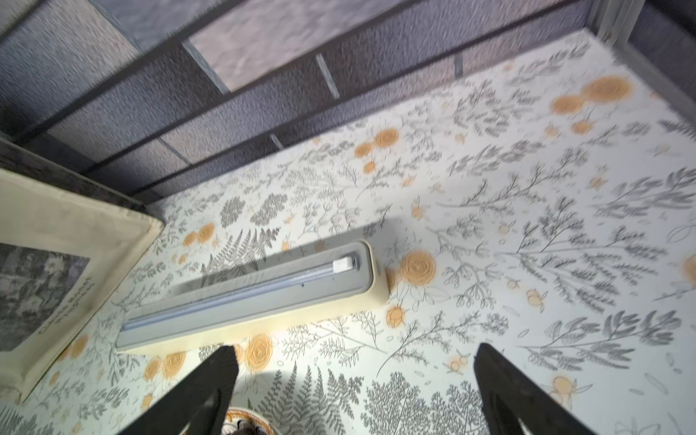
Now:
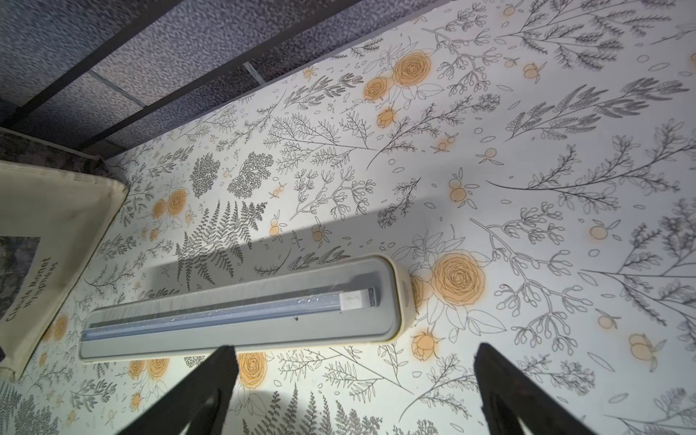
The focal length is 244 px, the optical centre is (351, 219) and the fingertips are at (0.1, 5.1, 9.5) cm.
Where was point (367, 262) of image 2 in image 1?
[351, 245]
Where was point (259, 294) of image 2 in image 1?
[276, 275]
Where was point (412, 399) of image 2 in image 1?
[386, 358]
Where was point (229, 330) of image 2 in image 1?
[251, 304]
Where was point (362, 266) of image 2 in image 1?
[348, 248]
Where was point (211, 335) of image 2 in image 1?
[237, 310]
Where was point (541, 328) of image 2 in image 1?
[473, 294]
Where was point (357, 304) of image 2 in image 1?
[344, 267]
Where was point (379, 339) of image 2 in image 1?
[358, 292]
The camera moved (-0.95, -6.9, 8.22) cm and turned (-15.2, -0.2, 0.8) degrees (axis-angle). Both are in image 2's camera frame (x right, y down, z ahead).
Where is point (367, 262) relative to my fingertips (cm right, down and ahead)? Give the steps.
Match in image 1: (351, 245)
Lens distortion: small
With the camera's turn undone = (351, 245) rotated by (15.2, 0.2, -0.8) degrees = (352, 180)
Disparity in y = 180 - 262 = -82 px
Pixels from centre = 180 - 219 = -39 px
Depth = (focal length × move down - pixels from centre × move ahead) / disparity = (244 × (-6.9) - (-39) × 8.22) / (-82) = (-1683.6 - (-320.58)) / (-82) = -1363.02 / (-82) = 16.6 cm
Right of the camera = (x - centre x) × depth / focal length = (367 - 351) × 16.6 / 244 = 1.1 cm
Down from the camera = (y - centre y) × depth / focal length = (262 - 219) × 16.6 / 244 = 2.9 cm
Offset = (right, down, depth) - fingertips = (1.1, 2.9, 16.6) - (0.1, 5.1, 9.5) = (1.0, -2.2, 7.1) cm
If I closed now, would that point be between the fingertips? no
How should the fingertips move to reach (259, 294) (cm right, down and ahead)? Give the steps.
Match in image 1: (276, 275)
Lens distortion: small
With the camera's turn undone = (276, 275) rotated by (15.2, 0.2, -0.8) degrees = (279, 210)
Disparity in y = 210 - 294 = -84 px
Pixels from centre = 210 - 219 = -9 px
Depth = (focal length × move down - pixels from centre × move ahead) / disparity = (244 × (-6.9) - (-9) × 8.22) / (-84) = (-1683.6 - (-73.98)) / (-84) = -1609.62 / (-84) = 19.2 cm
Right of the camera ≈ -7.3 cm
Down from the camera ≈ 5.6 cm
Offset = (right, down, depth) - fingertips = (-7.3, 5.6, 19.2) - (0.1, 5.1, 9.5) = (-7.4, 0.5, 9.7) cm
If I closed now, would that point be between the fingertips? no
